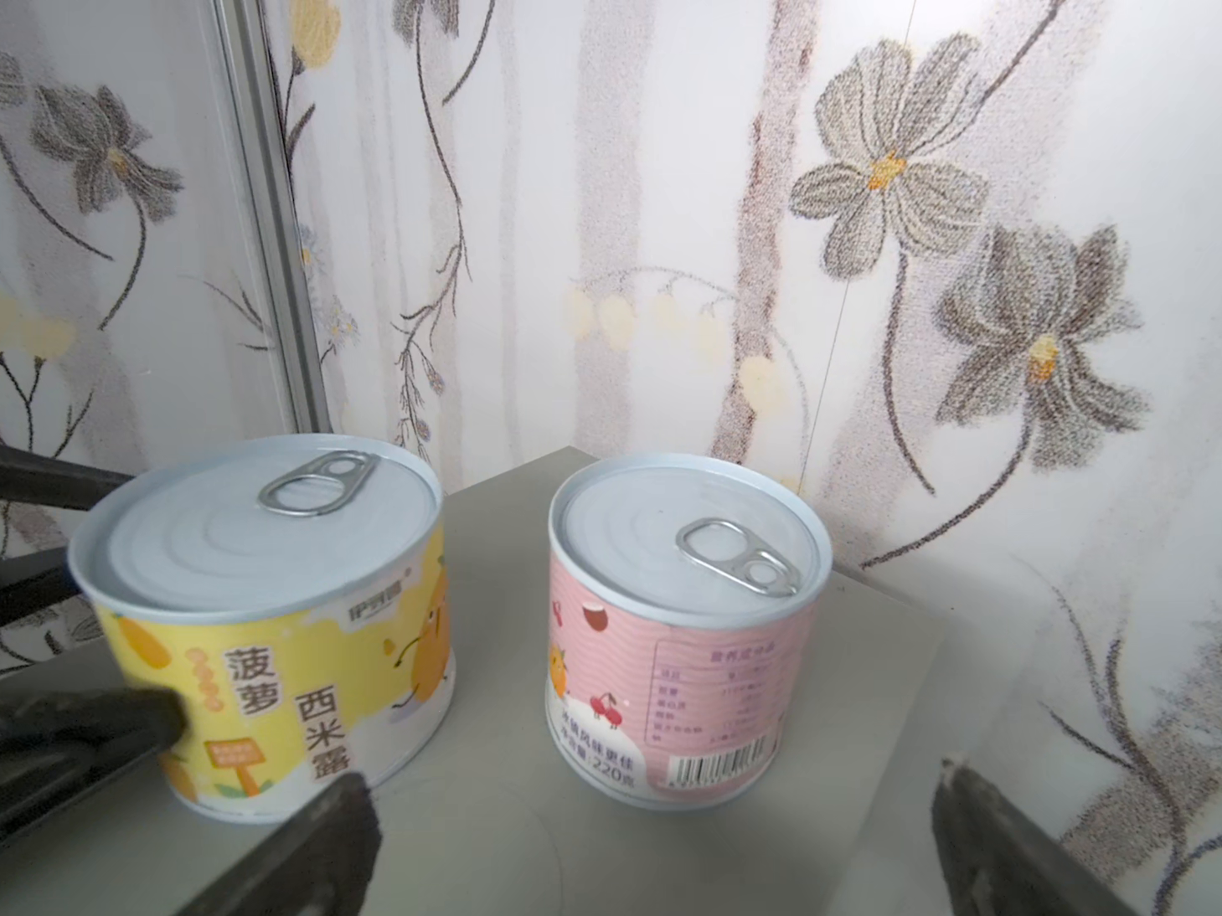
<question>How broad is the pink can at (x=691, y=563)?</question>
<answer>6.4 cm</answer>
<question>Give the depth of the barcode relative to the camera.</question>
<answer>14.5 cm</answer>
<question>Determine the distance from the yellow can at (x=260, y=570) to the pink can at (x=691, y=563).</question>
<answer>9.6 cm</answer>
